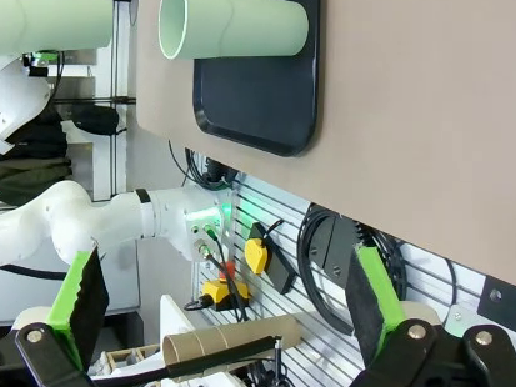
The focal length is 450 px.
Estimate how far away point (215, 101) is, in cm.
75.0
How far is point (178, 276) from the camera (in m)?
3.57
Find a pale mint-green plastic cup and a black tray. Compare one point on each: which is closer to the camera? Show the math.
Pale mint-green plastic cup: at (208, 21), depth ≈ 44.8 cm
Black tray: at (253, 101), depth ≈ 63.8 cm
Compare the depths: 44.8 < 63.8
Closer to the camera: pale mint-green plastic cup
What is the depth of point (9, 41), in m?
0.47
